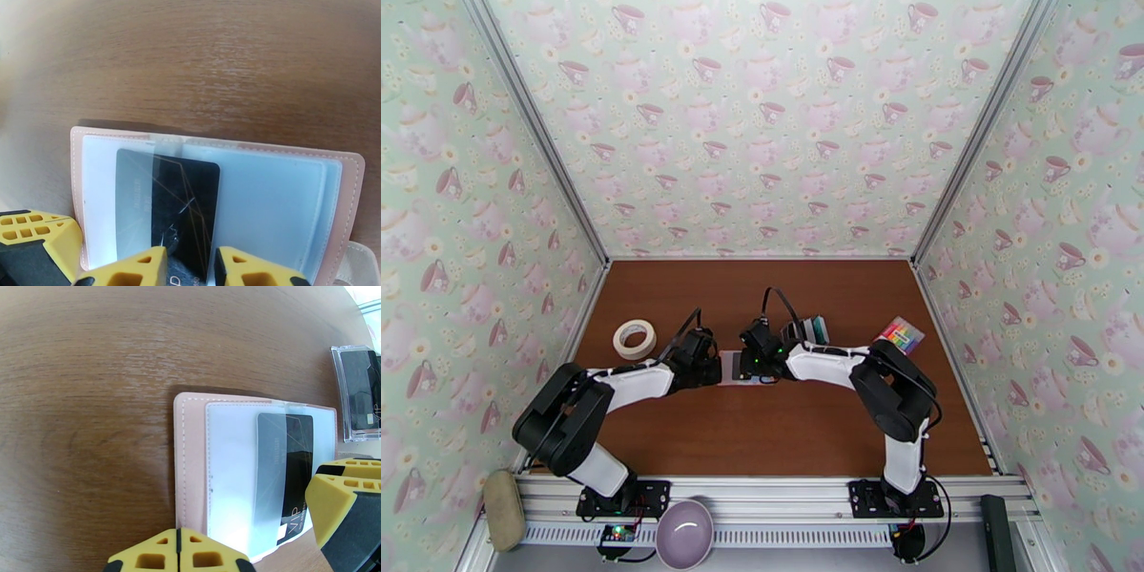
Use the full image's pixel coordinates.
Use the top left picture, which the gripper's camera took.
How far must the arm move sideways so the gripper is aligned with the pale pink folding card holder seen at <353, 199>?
I'd say 67 mm right.
